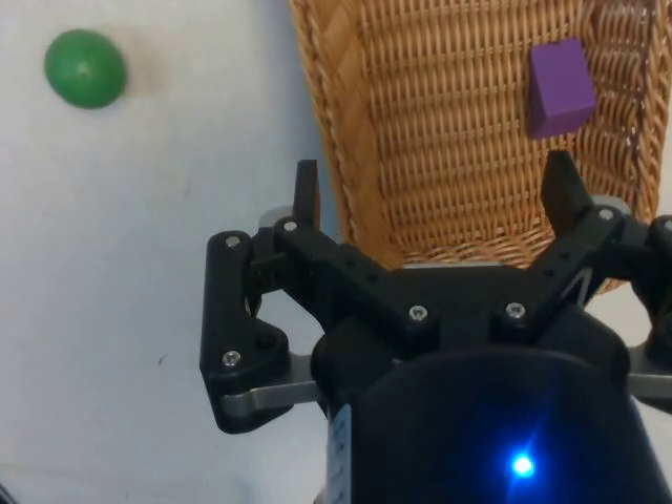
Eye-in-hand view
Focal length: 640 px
Q: Longest visible extent of the block at (563, 100) in cm?
A: 5.5 cm
